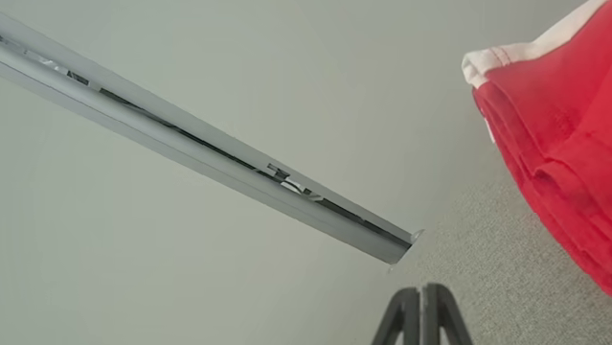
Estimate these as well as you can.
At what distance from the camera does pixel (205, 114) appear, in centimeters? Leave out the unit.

74.8

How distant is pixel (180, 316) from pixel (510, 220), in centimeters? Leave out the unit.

73.8

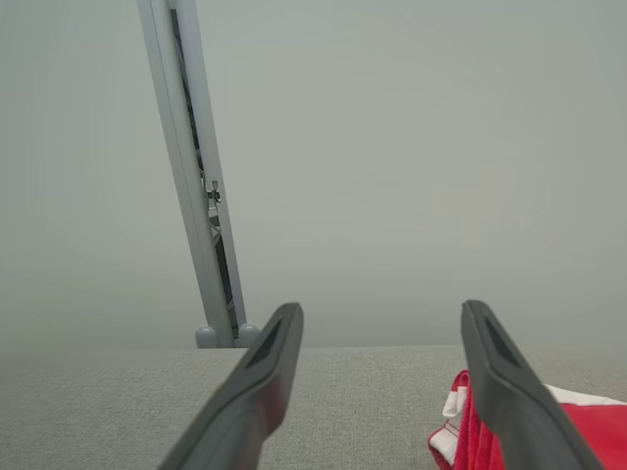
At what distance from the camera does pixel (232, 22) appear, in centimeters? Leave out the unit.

60.9

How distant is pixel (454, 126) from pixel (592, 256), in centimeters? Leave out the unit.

31.5

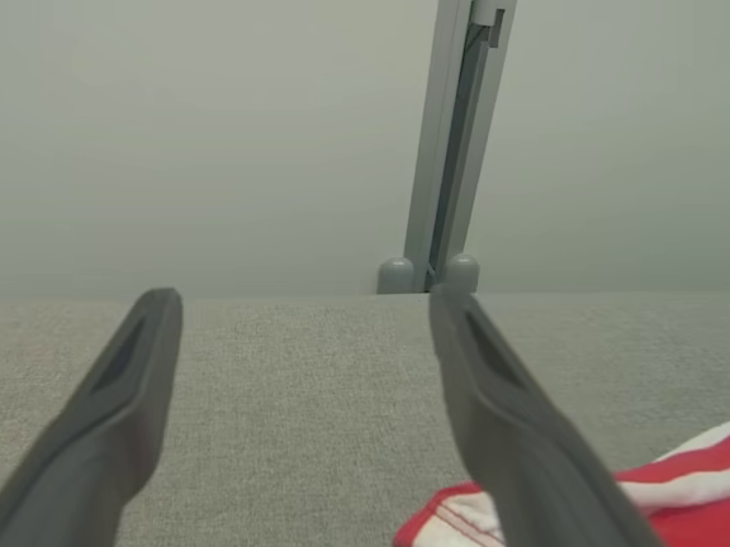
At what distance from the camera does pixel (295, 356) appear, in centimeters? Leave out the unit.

33.4

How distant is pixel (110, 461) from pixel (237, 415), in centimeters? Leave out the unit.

21.9

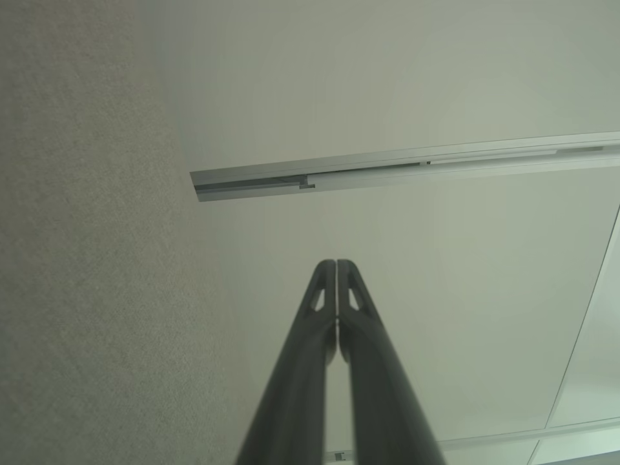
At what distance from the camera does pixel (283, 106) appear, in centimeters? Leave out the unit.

51.6

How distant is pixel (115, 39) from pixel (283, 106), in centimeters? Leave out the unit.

28.9

